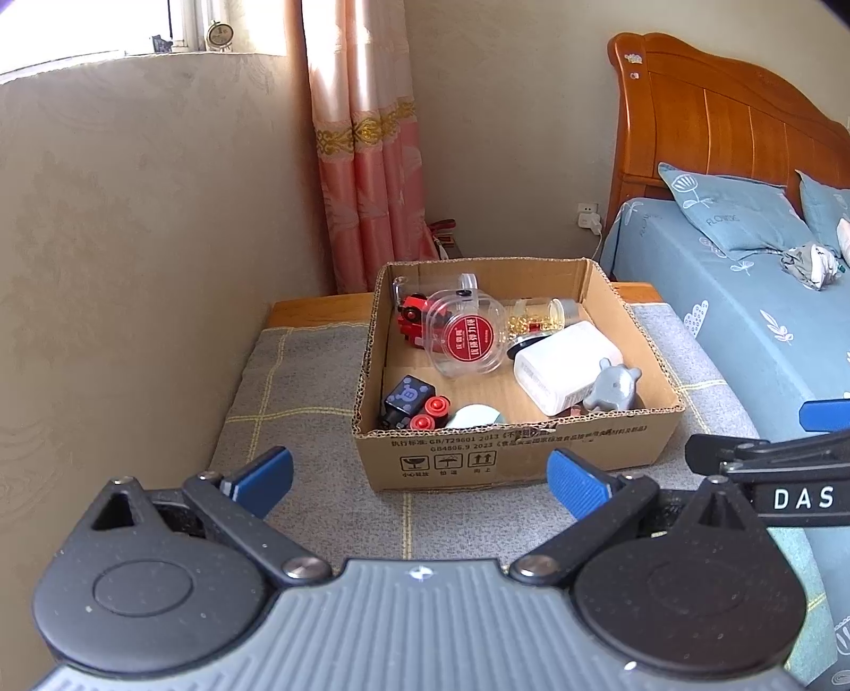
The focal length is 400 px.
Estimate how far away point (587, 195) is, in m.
1.360
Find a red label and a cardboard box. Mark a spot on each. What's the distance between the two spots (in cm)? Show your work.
Red label: at (467, 332), depth ≈ 35.3 cm
Cardboard box: at (497, 454), depth ≈ 27.7 cm
Difference in the image plane ≈ 9.3 cm
Depth difference = 35.3 - 27.7 = 7.6 cm
Distance = √(difference in the image plane² + depth difference²) = √(9.3² + 7.6²) = 12.0 cm
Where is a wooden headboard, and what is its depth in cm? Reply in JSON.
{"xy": [697, 111], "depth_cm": 95.3}
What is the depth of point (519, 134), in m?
1.222
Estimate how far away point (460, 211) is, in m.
1.420
